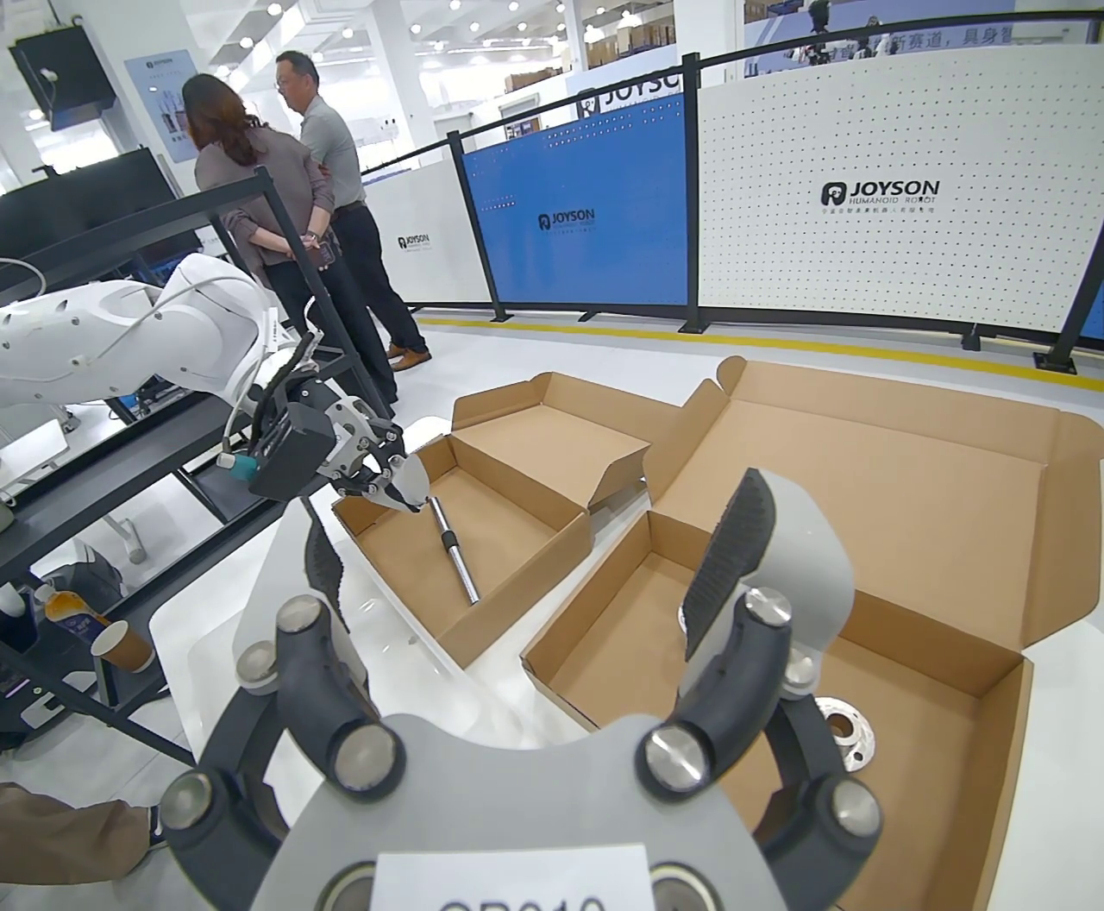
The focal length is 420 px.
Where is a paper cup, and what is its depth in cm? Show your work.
Location: (121, 646)
Opposite edges: (102, 631), (142, 671)
Size in the image = sqrt((142 - 102)^2 + (671 - 631)^2) = 57 px
Real size ≈ 9.4 cm
Depth = focal length * real size / size in the image = 420 * 9.4 / 57 = 69.3 cm
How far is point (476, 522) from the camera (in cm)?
57.7
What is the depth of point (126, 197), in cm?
210.7
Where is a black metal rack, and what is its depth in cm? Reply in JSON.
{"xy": [155, 447], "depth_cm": 69.1}
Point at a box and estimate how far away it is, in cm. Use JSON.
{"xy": [580, 437], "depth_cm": 64.0}
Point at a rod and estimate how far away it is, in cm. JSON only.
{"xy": [450, 542], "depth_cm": 54.2}
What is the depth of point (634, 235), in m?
2.05
